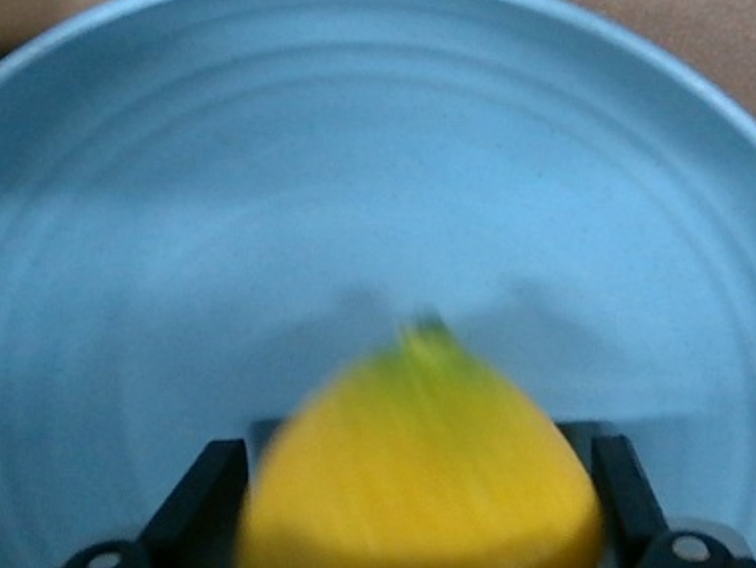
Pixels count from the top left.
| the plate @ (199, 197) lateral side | left |
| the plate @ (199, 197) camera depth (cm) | 14.3 |
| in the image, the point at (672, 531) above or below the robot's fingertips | below |
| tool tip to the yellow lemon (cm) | 5.8 |
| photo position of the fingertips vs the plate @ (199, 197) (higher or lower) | lower |
